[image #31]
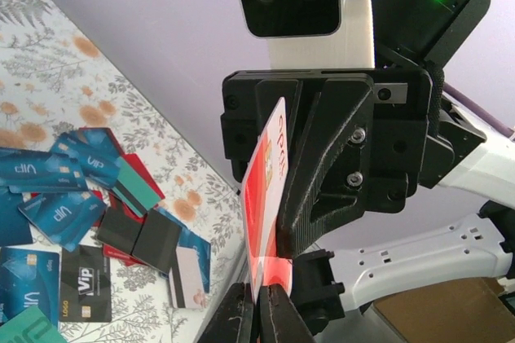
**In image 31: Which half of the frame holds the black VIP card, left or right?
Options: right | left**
left

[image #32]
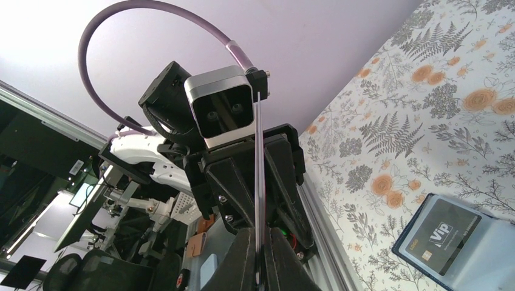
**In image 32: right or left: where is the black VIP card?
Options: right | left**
right

